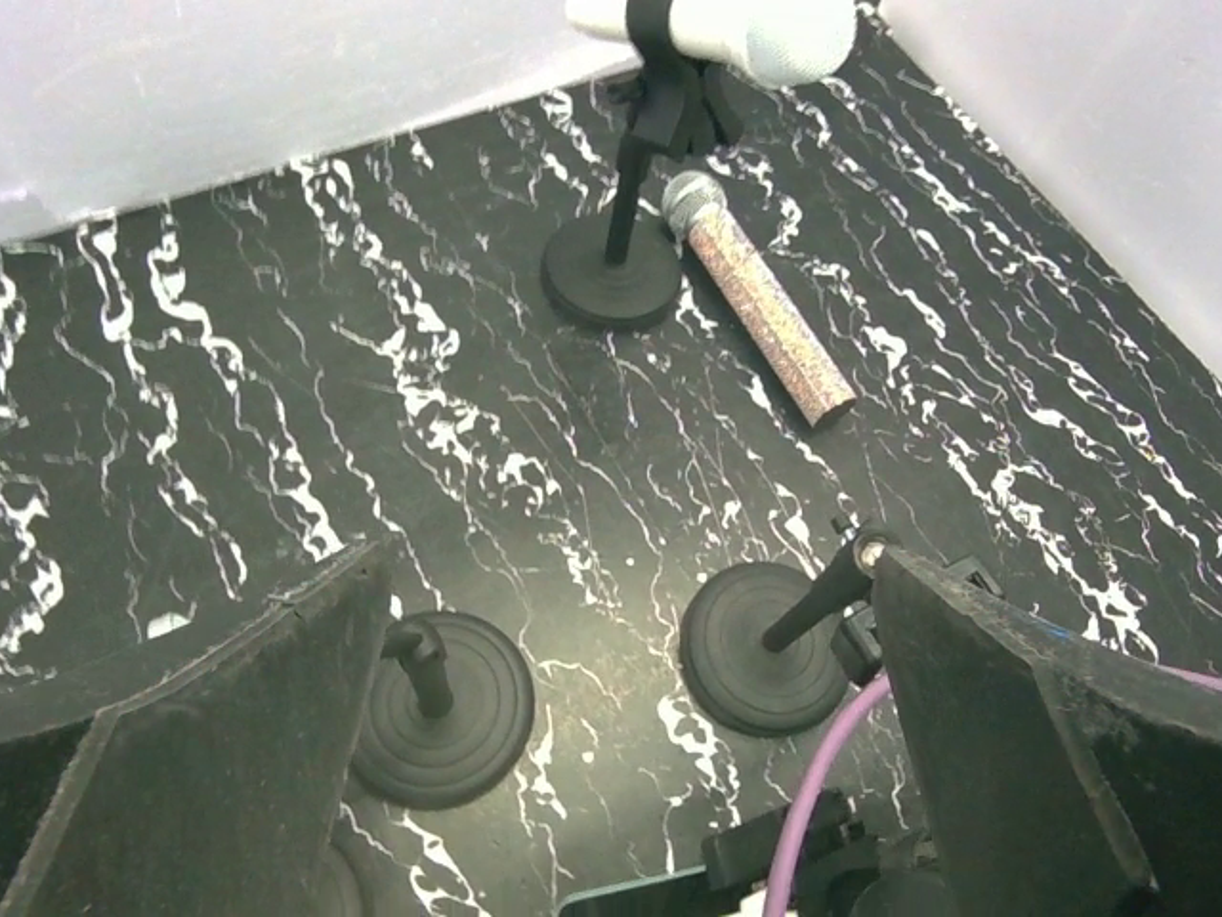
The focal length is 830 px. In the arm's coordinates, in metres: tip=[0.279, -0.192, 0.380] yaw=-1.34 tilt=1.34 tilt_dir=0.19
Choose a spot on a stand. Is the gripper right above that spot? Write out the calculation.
Stand: pixel (434, 705)
Spot straight below the gripper: (517, 775)
Gap right in the picture ≈ -0.048 m
Gap up in the picture ≈ 0.031 m
Picture right, in the arm's axes = (cos(yaw), sin(yaw)) = (cos(-1.34), sin(-1.34)) = (0.229, -0.973)
Picture up, in the arm's axes = (-sin(yaw), cos(yaw)) = (0.973, 0.229)
Move = gap right × picture right + gap up × picture up = -0.048 × (0.229, -0.973) + 0.031 × (0.973, 0.229) = (0.019, 0.054) m
Target = tip + move = (0.279, -0.192) + (0.019, 0.054) = (0.298, -0.138) m
Length of the move = √(0.019² + 0.054²) = 0.057 m
Lined up (within 0.02 m)? 0.057 ≥ 0.02, so no
